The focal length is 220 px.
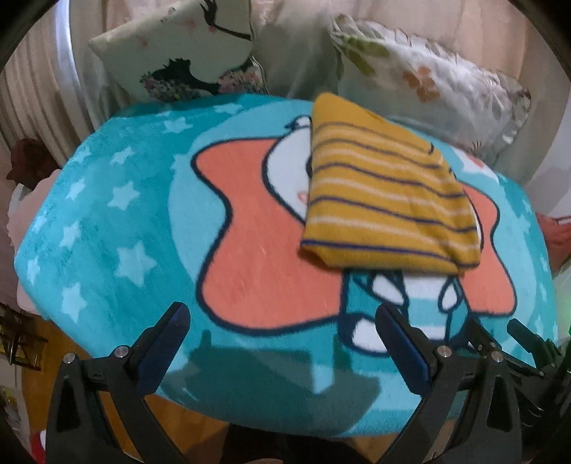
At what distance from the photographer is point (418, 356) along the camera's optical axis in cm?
6.2

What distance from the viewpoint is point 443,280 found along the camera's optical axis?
0.662 ft

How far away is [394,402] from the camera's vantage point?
13.8 cm

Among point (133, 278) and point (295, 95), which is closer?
point (133, 278)

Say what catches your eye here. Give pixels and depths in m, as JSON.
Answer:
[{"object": "folded yellow garment", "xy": [385, 192], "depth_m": 0.209}, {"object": "teal cartoon blanket", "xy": [106, 221], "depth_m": 0.224}]

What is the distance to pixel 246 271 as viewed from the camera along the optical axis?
20.1 centimetres

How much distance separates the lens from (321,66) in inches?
13.54

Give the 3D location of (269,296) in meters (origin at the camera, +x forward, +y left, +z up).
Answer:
(0.190, 0.011, -0.051)

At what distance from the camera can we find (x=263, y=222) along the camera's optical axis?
230 mm

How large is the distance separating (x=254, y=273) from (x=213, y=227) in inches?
2.70

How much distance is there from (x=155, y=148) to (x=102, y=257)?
0.198m

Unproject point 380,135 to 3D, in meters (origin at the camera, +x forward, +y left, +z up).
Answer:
(0.251, -0.132, 0.138)

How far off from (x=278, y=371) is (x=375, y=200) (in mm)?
180

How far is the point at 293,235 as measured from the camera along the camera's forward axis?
22.3 centimetres

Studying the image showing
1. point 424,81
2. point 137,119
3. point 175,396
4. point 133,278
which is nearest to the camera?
point 175,396

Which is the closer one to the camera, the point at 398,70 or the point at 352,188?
the point at 352,188

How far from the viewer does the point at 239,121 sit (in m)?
0.335

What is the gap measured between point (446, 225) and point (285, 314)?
19.7cm
